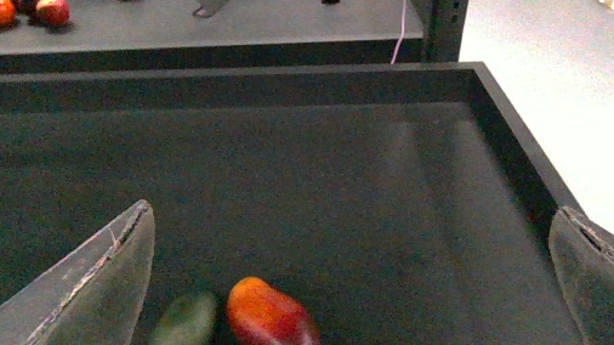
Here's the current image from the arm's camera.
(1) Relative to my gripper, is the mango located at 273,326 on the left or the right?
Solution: Left.
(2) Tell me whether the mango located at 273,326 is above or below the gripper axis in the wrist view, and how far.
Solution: Down by 0.337 metres.
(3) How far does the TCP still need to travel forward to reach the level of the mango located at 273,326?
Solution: About 0.221 metres.
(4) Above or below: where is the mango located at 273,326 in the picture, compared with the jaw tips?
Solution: Below.
